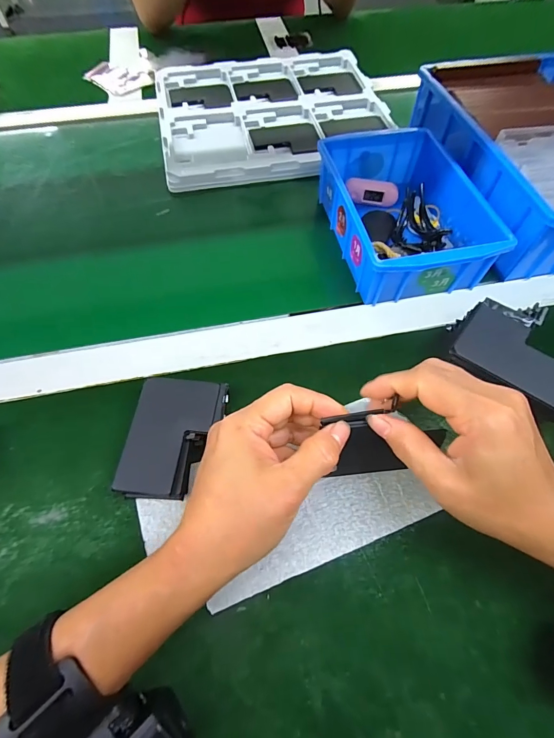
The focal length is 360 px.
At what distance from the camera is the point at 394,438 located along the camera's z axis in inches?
8.56

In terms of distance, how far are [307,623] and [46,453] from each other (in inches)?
9.05

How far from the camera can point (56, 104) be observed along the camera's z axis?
0.547 meters

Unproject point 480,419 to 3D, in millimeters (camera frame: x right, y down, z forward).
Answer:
(101, 25, 181)

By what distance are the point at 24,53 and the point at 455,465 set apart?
853 millimetres

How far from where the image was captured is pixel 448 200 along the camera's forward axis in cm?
38.8

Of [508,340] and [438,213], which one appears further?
[438,213]

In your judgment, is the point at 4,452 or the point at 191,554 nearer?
the point at 191,554

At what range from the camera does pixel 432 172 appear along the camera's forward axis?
403 mm

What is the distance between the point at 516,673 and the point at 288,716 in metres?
0.138

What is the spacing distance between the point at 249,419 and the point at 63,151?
19.58 inches

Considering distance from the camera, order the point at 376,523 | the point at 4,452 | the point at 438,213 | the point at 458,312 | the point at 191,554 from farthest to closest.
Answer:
the point at 438,213
the point at 458,312
the point at 4,452
the point at 376,523
the point at 191,554

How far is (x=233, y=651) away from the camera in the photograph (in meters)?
0.223

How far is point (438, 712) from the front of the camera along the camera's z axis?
20.9 centimetres

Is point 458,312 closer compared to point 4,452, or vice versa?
point 4,452

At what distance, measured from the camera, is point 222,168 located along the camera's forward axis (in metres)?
0.444

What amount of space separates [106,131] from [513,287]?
0.552 metres

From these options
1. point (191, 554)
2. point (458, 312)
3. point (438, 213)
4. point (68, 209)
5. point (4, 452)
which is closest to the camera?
point (191, 554)

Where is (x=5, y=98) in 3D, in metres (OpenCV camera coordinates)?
(-0.404, -0.402, 0.539)

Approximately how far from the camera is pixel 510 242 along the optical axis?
1.031 ft

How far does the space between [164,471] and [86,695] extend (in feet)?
0.388

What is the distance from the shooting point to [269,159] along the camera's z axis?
1.475 ft

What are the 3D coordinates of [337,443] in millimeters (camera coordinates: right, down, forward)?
(37, 45, 219)
